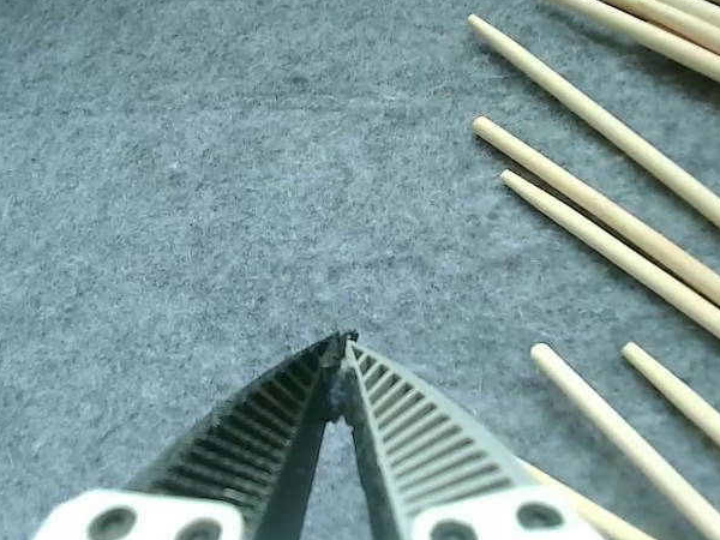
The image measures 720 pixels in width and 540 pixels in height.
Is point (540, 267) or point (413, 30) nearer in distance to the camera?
point (540, 267)

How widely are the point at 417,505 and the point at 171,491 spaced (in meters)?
0.036

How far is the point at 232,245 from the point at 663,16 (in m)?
0.154

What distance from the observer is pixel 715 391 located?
13.2cm

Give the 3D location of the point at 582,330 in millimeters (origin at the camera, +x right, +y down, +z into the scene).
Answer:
(60, 16, 146)

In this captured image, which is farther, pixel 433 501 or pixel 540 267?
pixel 540 267

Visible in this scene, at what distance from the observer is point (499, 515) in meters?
0.072

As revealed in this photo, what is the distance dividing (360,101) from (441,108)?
3.0 cm

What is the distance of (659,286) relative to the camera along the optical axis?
14.1 cm

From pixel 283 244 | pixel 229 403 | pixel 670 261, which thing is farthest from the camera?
pixel 283 244

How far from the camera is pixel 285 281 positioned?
0.180 metres

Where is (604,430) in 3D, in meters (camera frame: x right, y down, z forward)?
(0.060, 0.039, 0.134)

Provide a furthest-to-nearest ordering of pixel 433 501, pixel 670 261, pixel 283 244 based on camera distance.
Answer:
pixel 283 244 > pixel 670 261 > pixel 433 501

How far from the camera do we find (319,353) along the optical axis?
12.6 centimetres

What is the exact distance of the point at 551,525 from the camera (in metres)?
0.074

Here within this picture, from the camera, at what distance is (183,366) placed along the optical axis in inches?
7.19

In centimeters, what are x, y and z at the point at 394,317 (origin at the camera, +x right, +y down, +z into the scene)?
(1.0, 1.4, 16.4)

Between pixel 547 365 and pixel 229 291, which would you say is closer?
pixel 547 365

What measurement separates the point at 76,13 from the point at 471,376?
255 mm

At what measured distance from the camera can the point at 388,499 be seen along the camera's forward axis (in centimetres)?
8.0

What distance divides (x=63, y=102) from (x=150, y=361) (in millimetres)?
137

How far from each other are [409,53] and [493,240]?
0.078 metres

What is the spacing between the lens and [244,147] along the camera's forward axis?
0.203 m
